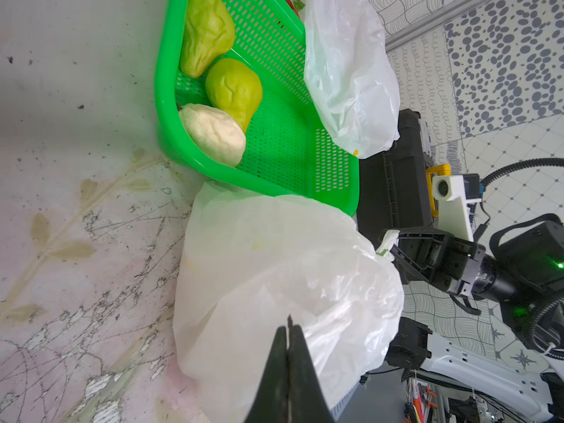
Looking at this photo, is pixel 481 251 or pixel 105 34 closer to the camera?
pixel 105 34

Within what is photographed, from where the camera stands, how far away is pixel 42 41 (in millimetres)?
210

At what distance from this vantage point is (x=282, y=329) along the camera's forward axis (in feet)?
0.30

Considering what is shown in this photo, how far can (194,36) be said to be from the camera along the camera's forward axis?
0.895 feet

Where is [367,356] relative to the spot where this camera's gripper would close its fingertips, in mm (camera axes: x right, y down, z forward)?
(59, 50, 76)

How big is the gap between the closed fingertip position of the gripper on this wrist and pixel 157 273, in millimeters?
217

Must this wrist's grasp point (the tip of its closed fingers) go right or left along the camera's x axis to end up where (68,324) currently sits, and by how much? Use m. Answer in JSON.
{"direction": "left", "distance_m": 0.182}

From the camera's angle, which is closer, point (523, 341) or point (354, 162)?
point (523, 341)

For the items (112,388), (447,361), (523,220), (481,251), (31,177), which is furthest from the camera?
(523,220)

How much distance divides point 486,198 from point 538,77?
29.5 cm

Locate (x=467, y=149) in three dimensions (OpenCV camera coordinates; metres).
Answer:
(0.534, -0.166, 0.663)

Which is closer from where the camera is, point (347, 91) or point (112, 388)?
point (112, 388)

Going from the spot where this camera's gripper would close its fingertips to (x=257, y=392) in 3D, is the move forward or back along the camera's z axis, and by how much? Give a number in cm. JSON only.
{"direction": "back", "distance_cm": 3.0}

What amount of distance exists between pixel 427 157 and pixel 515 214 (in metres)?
0.27

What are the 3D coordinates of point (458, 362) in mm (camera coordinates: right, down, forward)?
(342, 274, 455)

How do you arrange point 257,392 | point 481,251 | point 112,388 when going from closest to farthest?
1. point 257,392
2. point 112,388
3. point 481,251

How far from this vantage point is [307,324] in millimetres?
155

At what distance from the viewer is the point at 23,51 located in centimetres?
20.1

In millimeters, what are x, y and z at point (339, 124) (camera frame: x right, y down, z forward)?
(99, -141, 403)

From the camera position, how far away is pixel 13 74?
0.20 meters

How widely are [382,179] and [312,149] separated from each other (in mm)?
223

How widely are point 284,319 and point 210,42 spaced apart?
0.961 feet

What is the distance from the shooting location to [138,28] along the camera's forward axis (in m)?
0.27

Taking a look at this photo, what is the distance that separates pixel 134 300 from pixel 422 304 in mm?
844

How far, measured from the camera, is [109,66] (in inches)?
9.67

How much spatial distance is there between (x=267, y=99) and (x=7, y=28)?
303 mm

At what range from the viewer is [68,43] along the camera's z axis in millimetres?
223
